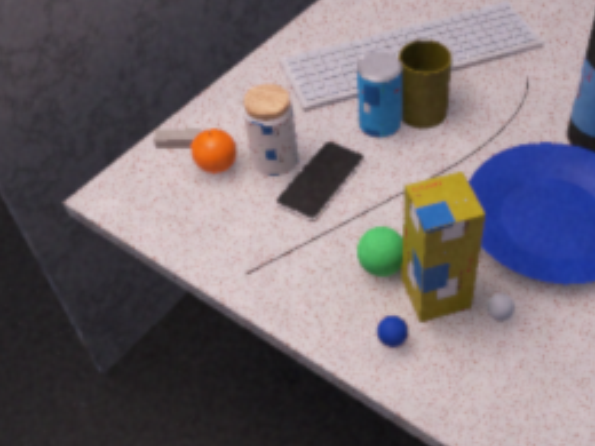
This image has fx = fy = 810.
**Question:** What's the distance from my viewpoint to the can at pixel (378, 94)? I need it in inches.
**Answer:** 46.0 inches or so.

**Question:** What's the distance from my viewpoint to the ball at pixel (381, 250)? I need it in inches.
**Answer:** 40.5 inches or so.

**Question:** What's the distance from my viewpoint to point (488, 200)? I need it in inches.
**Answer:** 44.5 inches or so.

